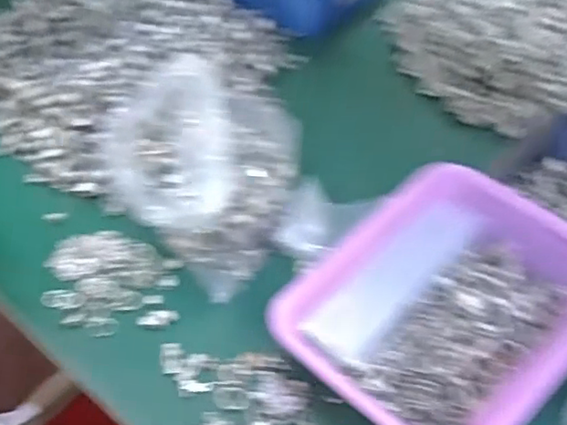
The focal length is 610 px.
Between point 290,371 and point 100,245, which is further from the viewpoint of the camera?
point 100,245

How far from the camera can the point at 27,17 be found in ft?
3.102

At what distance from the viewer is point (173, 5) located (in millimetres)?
943

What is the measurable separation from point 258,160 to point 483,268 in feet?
0.947

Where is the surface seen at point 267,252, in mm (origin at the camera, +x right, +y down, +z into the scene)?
(-23, 48, 712)

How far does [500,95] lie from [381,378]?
436 millimetres

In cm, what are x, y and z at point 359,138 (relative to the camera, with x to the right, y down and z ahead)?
(9.5, -9.6, 90.0)

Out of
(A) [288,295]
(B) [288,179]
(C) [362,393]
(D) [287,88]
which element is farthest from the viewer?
(D) [287,88]

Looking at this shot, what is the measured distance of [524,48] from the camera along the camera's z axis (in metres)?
0.887

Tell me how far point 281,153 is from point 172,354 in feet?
0.990

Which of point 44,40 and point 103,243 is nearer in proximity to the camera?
point 103,243

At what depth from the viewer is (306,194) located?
753 millimetres

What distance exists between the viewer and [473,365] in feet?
2.095

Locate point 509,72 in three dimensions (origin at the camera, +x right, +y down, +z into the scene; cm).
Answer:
(28.3, -17.4, 91.4)

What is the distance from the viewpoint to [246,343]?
648 mm

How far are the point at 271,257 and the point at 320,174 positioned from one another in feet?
0.705

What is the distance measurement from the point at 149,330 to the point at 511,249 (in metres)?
0.390

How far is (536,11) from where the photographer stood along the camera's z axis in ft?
3.244

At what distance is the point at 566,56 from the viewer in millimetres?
906

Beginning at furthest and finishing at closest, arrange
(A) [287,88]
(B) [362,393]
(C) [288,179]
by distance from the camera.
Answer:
(A) [287,88] > (C) [288,179] > (B) [362,393]

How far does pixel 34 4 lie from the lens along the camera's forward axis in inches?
37.69

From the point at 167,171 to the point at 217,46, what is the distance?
0.727 feet

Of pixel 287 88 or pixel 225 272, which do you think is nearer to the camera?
pixel 225 272
